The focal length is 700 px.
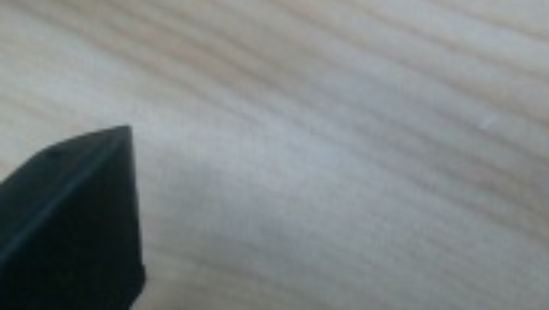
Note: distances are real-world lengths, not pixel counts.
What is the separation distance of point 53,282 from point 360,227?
0.05m

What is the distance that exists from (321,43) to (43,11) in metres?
0.06

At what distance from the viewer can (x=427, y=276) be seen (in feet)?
0.35

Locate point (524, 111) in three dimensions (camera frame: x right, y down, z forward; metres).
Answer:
(0.043, -0.008, 0.117)

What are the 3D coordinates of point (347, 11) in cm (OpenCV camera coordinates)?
(1.4, -2.8, 13.3)

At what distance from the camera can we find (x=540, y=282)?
10.4cm

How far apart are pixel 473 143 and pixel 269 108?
0.120ft

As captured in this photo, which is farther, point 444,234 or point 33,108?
point 33,108

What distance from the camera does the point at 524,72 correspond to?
12.0cm

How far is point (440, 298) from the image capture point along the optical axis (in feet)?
0.35

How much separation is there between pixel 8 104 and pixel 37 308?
0.07 m

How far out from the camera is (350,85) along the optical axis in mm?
126

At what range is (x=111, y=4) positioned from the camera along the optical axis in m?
0.14

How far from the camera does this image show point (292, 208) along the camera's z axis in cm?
11.8

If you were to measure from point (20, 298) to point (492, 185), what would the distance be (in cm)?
7.4

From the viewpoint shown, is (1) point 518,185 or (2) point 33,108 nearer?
(1) point 518,185

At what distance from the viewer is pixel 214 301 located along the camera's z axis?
113mm

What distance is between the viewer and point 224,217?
4.71 inches

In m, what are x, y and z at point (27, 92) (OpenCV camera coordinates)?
(-0.047, -0.012, 0.139)

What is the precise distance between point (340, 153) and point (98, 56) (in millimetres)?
53
